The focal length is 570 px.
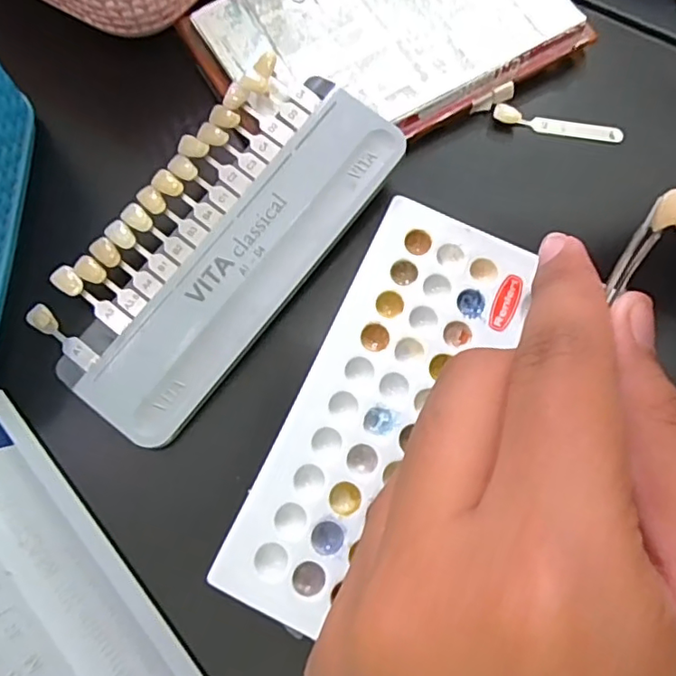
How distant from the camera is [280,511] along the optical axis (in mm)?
186

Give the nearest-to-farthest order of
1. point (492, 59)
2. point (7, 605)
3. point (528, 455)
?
1. point (528, 455)
2. point (7, 605)
3. point (492, 59)

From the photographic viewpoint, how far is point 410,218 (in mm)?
215

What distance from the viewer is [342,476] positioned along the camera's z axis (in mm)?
189

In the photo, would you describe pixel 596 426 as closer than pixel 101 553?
Yes

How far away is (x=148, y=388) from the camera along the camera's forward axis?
0.196m

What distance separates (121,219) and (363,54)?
4.58 inches

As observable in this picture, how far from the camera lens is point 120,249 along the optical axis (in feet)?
0.675

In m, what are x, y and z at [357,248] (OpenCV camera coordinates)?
(0.008, -0.036, 0.230)

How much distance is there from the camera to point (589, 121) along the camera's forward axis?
0.243 m

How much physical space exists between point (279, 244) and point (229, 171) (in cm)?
3.6

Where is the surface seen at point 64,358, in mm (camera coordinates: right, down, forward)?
(-96, 7, 200)

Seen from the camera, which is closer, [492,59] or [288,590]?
[288,590]

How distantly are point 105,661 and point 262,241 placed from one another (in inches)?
5.50

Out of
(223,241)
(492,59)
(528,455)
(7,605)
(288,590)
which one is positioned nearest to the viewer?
(528,455)

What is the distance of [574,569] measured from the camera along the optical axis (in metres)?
0.070

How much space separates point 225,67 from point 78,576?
0.191 m

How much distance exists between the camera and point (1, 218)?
203 millimetres

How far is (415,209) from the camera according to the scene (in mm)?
216

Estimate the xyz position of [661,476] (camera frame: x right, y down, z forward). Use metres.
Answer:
(0.054, 0.023, 0.095)

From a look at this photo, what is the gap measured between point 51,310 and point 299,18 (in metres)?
0.152

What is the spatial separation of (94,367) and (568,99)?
0.223m

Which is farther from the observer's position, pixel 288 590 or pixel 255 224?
pixel 255 224
